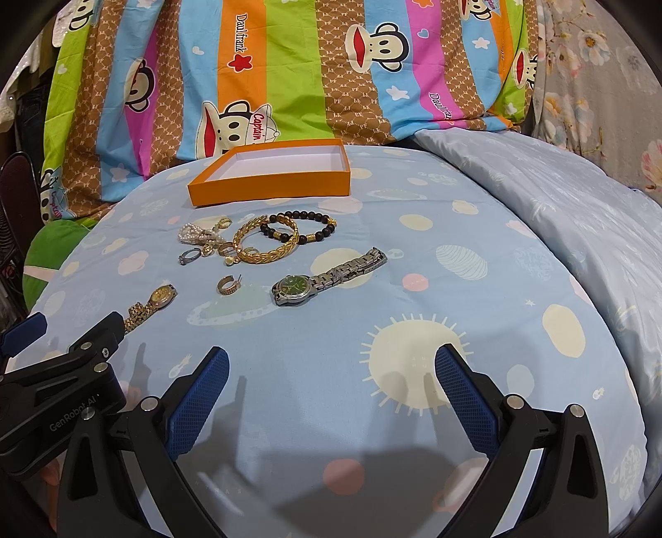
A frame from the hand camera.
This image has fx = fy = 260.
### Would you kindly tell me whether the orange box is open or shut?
The orange box is open.

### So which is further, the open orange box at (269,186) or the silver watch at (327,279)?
The open orange box is farther.

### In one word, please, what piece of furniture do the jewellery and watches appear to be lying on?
Bed

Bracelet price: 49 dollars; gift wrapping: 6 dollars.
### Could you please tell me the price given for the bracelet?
The bracelet's price is 49 dollars.

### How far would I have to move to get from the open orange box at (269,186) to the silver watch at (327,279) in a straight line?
Roughly 163 millimetres in a straight line.

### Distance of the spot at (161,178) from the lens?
The spot at (161,178) sits about 425 millimetres away.

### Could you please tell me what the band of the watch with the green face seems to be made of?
The band seems to be made of silver-coloured metal.

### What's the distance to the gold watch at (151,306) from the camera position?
The gold watch at (151,306) sits about 166 millimetres away.

